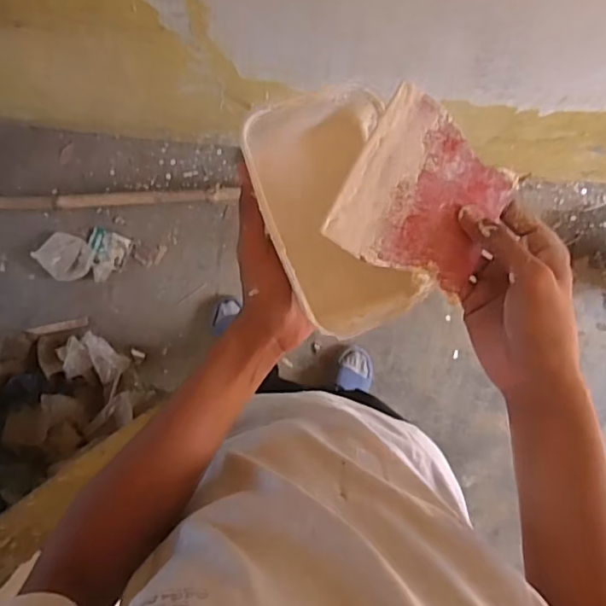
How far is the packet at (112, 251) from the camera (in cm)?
156.0
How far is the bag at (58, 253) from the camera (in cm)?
154.4
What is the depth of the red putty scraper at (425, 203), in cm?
36.1
